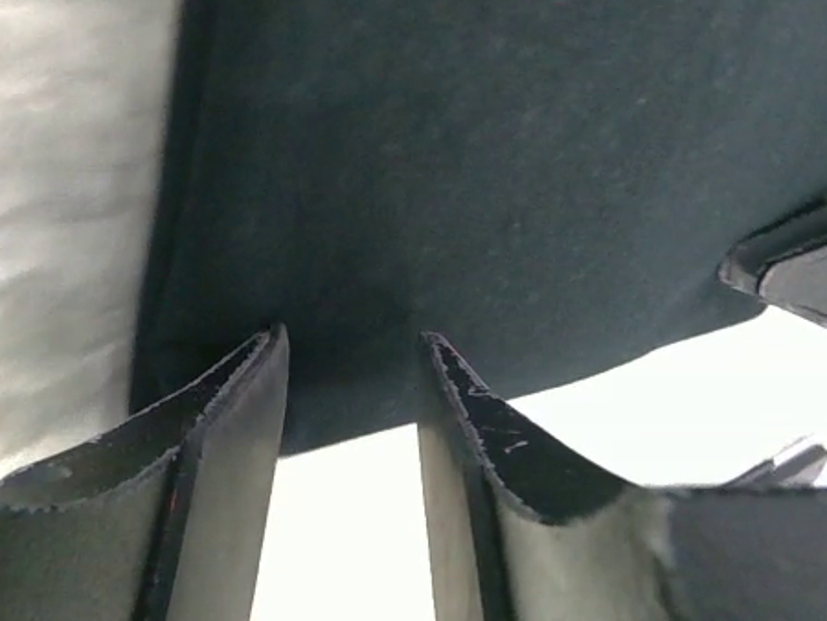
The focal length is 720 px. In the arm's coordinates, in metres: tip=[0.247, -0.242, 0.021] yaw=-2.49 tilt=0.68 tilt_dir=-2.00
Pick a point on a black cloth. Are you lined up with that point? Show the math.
Black cloth: pixel (509, 67)
Spot straight below the gripper: (318, 318)
Offset right in the image ≈ 0.046 m
Offset up in the image ≈ 0.048 m
Image right, in the arm's axes = (cos(yaw), sin(yaw)) = (cos(-2.49), sin(-2.49)) = (-0.795, -0.606)
Image up, in the arm's axes = (-sin(yaw), cos(yaw)) = (0.606, -0.795)
Move = offset right × image right + offset up × image up = 0.046 × (-0.795, -0.606) + 0.048 × (0.606, -0.795) = (-0.007, -0.066) m
Goal = tip + move = (0.247, -0.242) + (-0.007, -0.066) = (0.240, -0.308) m
Distance to move = √((-0.007)² + (-0.066)²) = 0.066 m
Lined up (within 0.02 m)? 0.066 ≥ 0.02, so no
